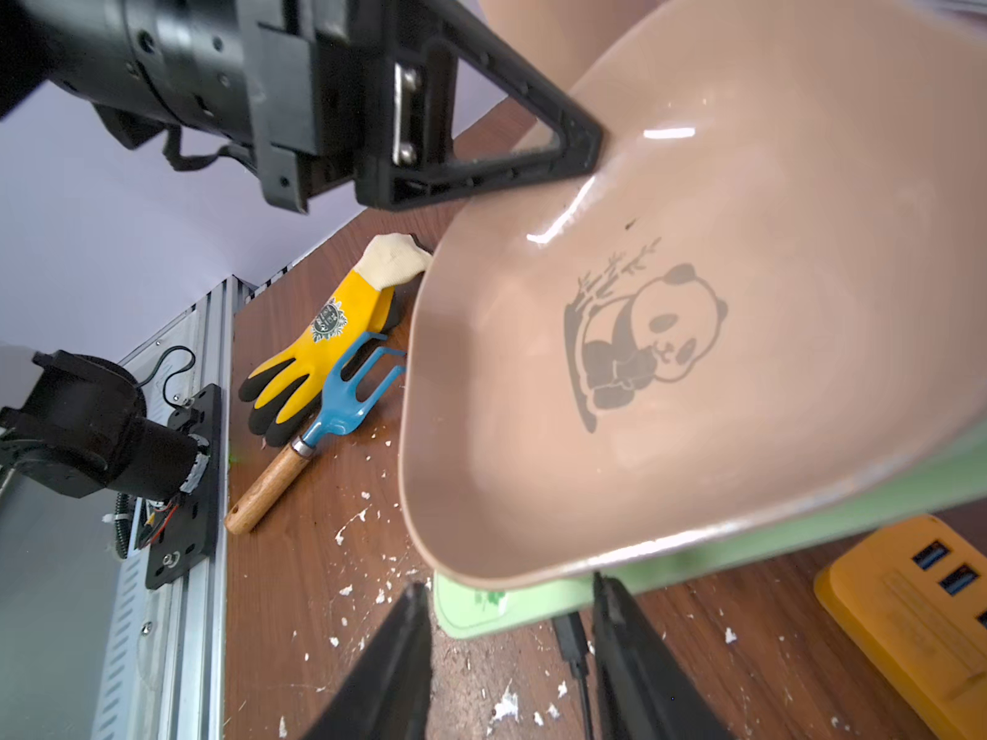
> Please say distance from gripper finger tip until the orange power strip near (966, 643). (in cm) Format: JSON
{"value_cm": 17.1}
